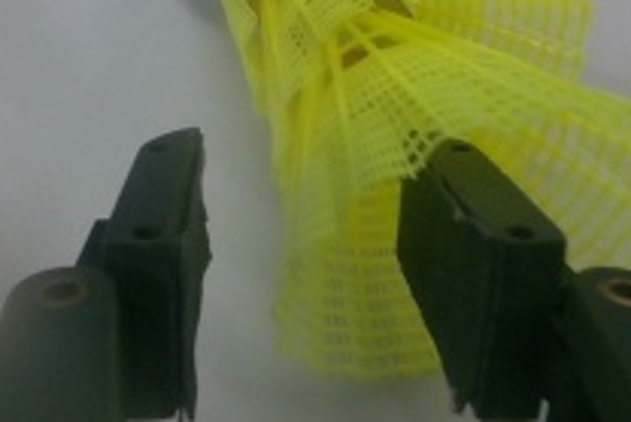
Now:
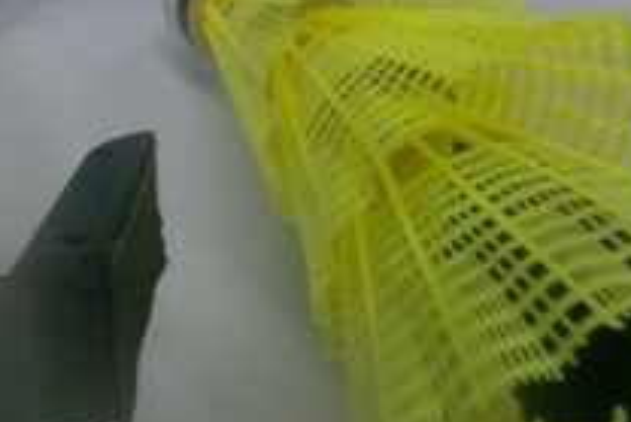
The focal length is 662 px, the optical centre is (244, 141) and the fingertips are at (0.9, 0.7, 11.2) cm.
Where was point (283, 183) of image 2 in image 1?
[260, 81]
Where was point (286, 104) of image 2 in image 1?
[268, 16]
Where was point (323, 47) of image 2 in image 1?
out of view
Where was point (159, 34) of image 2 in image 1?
out of view
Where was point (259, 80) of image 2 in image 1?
out of view
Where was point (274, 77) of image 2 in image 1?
out of view
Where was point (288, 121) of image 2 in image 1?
[267, 29]
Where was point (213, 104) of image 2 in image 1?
[214, 31]
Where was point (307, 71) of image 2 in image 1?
out of view
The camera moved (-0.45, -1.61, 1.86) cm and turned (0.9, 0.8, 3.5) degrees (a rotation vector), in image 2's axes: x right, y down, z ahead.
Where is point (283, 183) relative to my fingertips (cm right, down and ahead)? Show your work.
In image 1: (260, 81)
Lens distortion: small
With the camera's turn undone = (260, 81) rotated by (-0.9, -0.8, -3.5) degrees = (247, 91)
Disparity in y = 91 - 183 = -92 px
Pixels from centre = 91 - 141 = -50 px
Depth = (focal length · move down - pixels from centre · move ahead) / disparity = (662 · (-1.61) - (-50) · 1.86) / (-92) = (-1065.82 - (-93)) / (-92) = -972.82 / (-92) = 10.6 cm
Right of the camera = (x - centre x) · depth / focal length = (283 - 244) · 10.6 / 662 = 0.6 cm
Down from the camera = (y - centre y) · depth / focal length = (183 - 141) · 10.6 / 662 = 0.7 cm
From the fingertips = (right, down, depth) - fingertips = (0.6, 0.7, 10.6) - (0.9, 0.7, 11.2) = (-0.3, 0.0, -0.6) cm
Between the fingers? yes
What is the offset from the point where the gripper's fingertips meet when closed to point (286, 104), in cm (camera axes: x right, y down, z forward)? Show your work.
In image 1: (268, 16)
Lens distortion: small
With the camera's turn undone = (268, 16) rotated by (-0.9, -0.8, -3.5) degrees = (251, 26)
Disparity in y = 26 - 104 = -78 px
Pixels from centre = 26 - 141 = -115 px
Depth = (focal length · move down - pixels from centre · move ahead) / disparity = (662 · (-1.61) - (-115) · 1.86) / (-78) = (-1065.82 - (-213.9)) / (-78) = -851.92 / (-78) = 10.9 cm
Right of the camera = (x - centre x) · depth / focal length = (286 - 244) · 10.9 / 662 = 0.7 cm
Down from the camera = (y - centre y) · depth / focal length = (104 - 141) · 10.9 / 662 = -0.6 cm
From the fingertips = (right, down, depth) - fingertips = (0.7, -0.6, 10.9) - (0.9, 0.7, 11.2) = (-0.2, -1.3, -0.3) cm
Between the fingers? maybe
